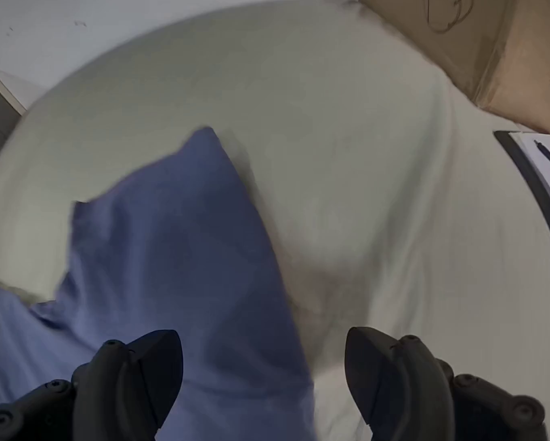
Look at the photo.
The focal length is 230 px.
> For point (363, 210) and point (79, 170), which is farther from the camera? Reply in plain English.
Point (79, 170) is deeper.
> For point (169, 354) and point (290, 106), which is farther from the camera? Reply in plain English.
Point (290, 106) is deeper.
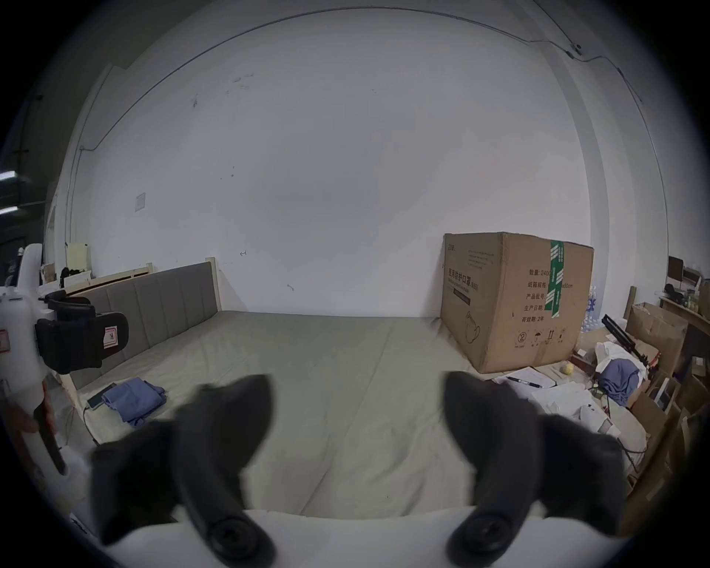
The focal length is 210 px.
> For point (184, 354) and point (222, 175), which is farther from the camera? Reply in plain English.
Point (222, 175) is deeper.
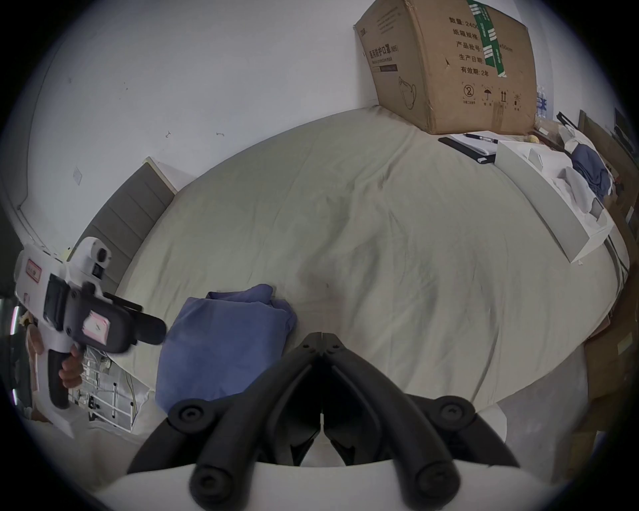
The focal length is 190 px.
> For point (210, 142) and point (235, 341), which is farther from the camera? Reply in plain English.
Point (210, 142) is deeper.
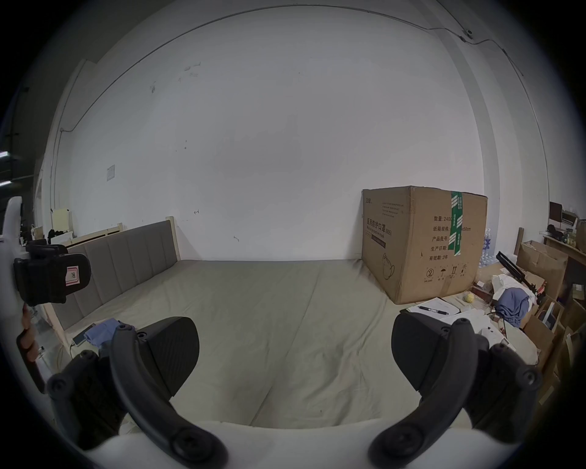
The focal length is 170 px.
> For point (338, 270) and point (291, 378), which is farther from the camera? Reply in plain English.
Point (338, 270) is deeper.
